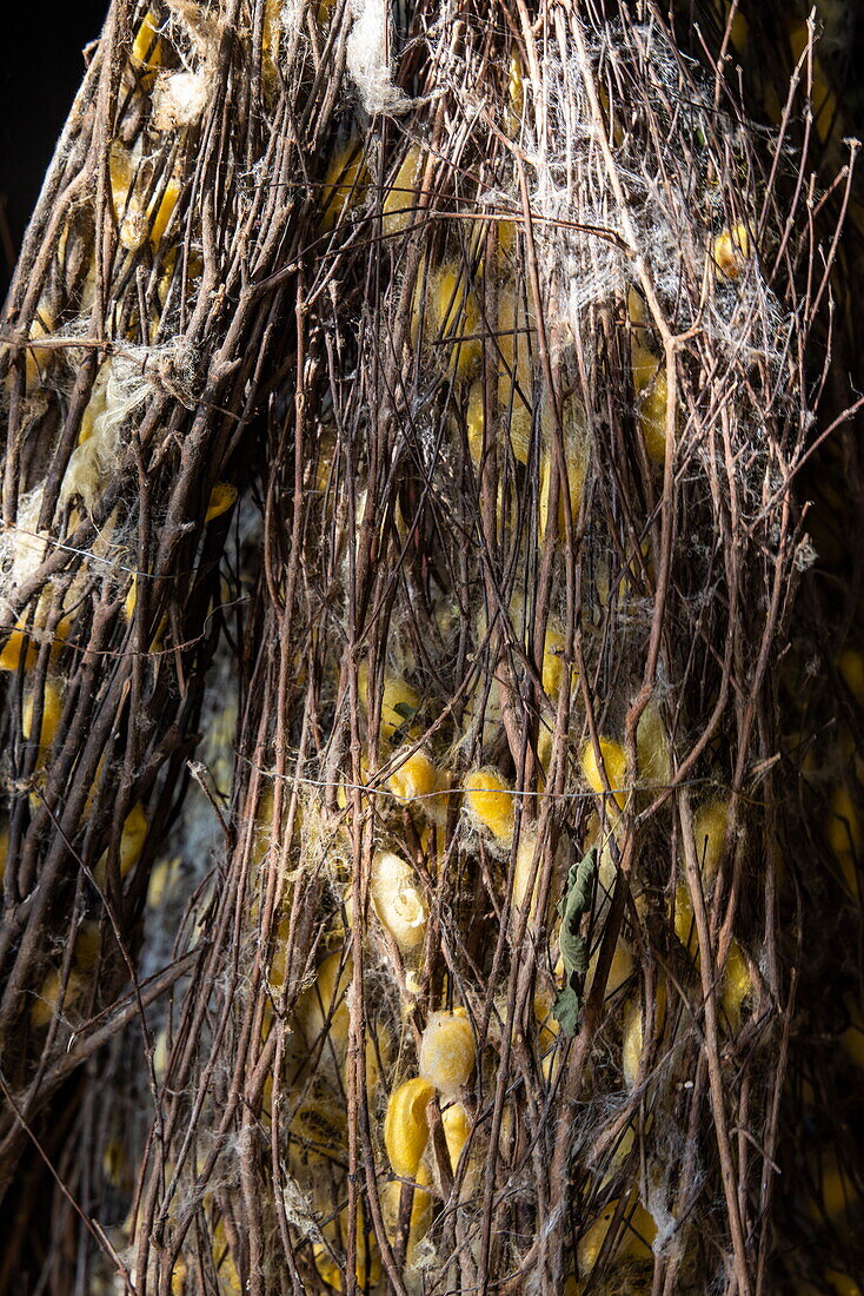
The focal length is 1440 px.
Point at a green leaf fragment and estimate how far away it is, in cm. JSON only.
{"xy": [575, 941], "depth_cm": 41.9}
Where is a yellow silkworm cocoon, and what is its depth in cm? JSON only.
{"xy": [453, 321], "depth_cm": 46.9}
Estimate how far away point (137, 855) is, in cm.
49.8
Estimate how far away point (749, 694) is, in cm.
43.7
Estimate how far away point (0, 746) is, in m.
0.502
